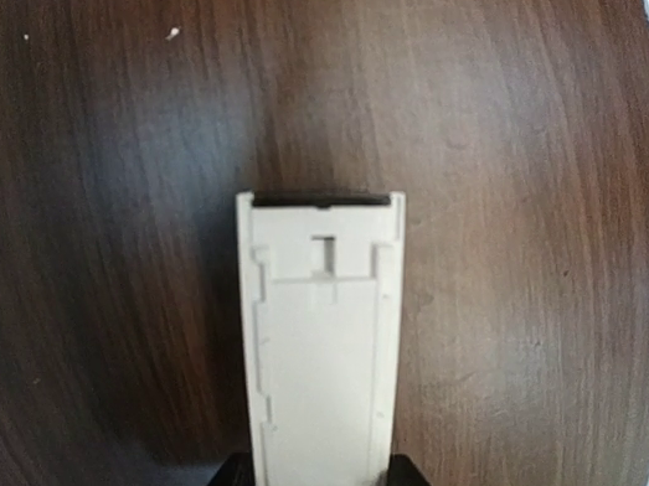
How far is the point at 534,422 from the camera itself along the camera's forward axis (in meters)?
0.115

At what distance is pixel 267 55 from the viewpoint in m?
0.091

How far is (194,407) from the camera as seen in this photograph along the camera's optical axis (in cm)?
10.0

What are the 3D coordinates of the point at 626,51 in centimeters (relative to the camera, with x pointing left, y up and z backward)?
(-9.9, 6.4, -10.3)

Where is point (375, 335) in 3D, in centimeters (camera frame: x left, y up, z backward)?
(-0.9, -1.7, -7.5)

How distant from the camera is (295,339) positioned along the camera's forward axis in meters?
0.074

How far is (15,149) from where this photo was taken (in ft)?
0.279

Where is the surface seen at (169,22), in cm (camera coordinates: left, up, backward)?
(3.7, 5.3, -8.7)

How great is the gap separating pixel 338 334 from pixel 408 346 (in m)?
0.038

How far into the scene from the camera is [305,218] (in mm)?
72

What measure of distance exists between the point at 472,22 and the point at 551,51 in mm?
27

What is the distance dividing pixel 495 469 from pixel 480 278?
6.7cm

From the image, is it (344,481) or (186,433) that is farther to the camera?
(186,433)

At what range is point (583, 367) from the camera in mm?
115

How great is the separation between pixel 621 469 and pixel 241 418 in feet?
0.514

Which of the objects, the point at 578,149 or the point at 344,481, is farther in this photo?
the point at 578,149

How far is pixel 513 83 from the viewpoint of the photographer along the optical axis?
10.0cm

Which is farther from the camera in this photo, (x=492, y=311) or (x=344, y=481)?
(x=492, y=311)

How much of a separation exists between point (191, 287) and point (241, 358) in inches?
0.86

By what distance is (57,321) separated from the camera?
92mm

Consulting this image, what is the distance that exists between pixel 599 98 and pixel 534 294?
64 millimetres
